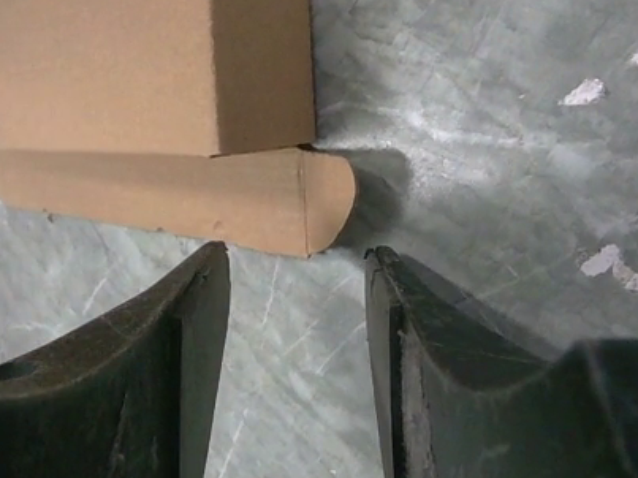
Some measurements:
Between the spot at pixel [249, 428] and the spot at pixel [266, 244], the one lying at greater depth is the spot at pixel [249, 428].
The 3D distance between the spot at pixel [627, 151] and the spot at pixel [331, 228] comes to 7.1 cm.
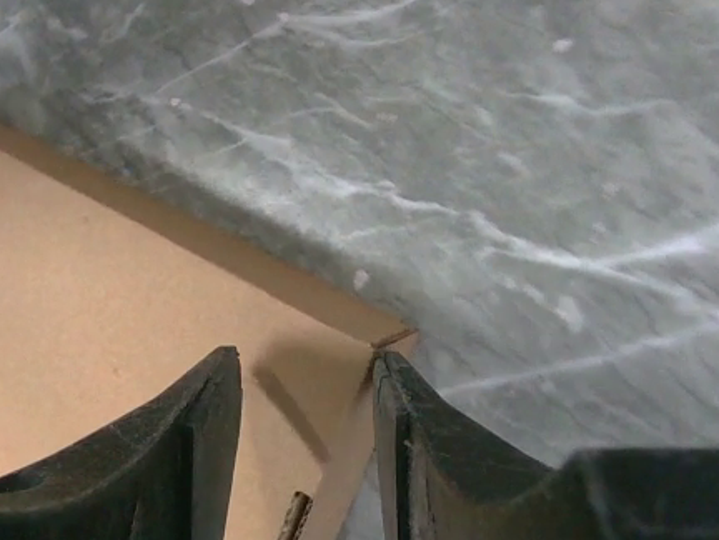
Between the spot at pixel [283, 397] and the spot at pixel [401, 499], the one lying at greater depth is the spot at pixel [283, 397].
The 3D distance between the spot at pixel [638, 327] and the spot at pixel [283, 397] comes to 8.3 cm.
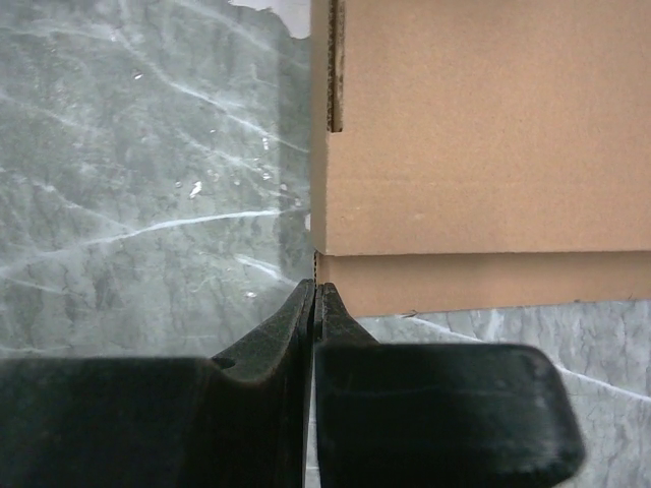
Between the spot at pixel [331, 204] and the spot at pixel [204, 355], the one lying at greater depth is the spot at pixel [204, 355].
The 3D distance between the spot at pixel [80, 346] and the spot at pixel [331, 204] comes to 10.8 cm.
